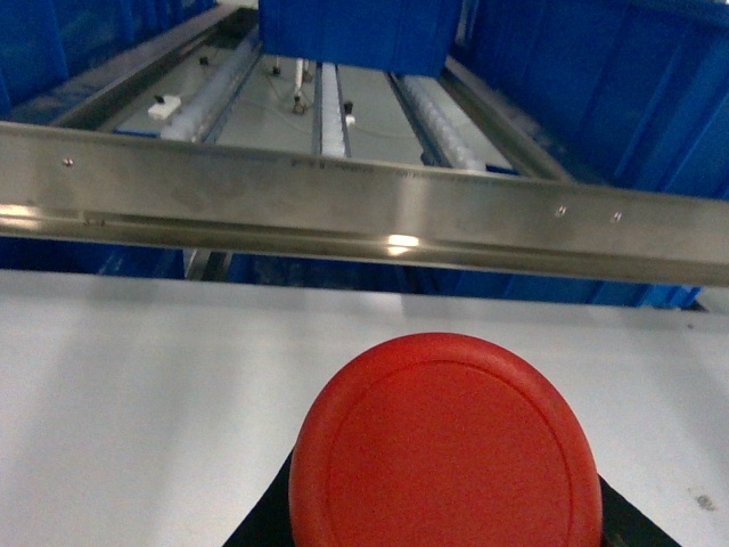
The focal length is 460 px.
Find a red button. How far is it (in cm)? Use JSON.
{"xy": [444, 450], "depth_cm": 6.5}
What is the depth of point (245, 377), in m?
0.42
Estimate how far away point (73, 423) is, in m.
0.37
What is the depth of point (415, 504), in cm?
6.2
